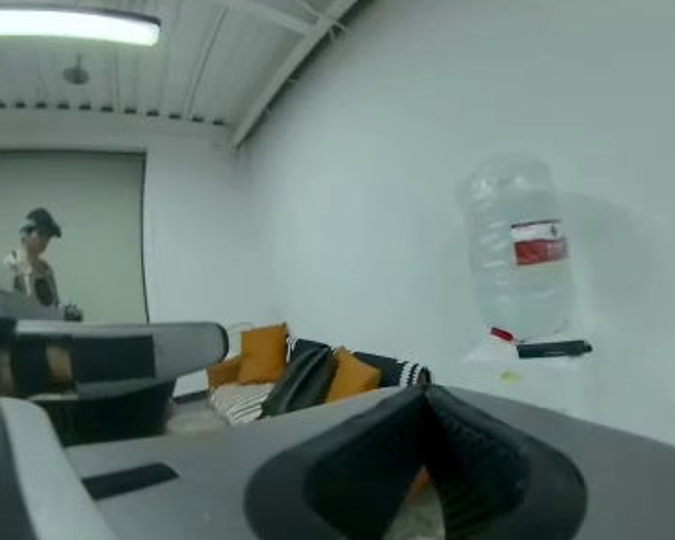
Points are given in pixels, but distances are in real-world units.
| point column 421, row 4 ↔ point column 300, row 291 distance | 192.9 centimeters |
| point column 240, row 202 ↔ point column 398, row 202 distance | 226.8 centimeters |
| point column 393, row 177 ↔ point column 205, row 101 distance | 235.9 centimeters |
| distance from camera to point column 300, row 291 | 212.3 centimeters |
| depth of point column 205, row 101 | 253.2 centimeters |
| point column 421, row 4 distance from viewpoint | 100.5 centimeters |
